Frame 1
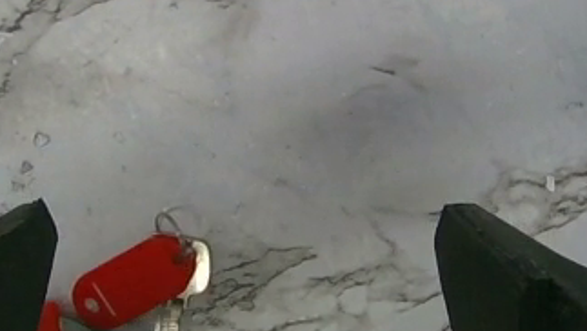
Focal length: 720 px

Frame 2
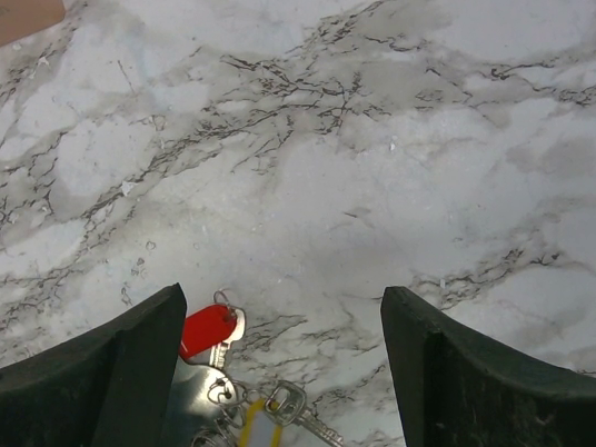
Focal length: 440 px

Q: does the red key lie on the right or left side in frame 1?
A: Left.
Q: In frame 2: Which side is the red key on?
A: Left.
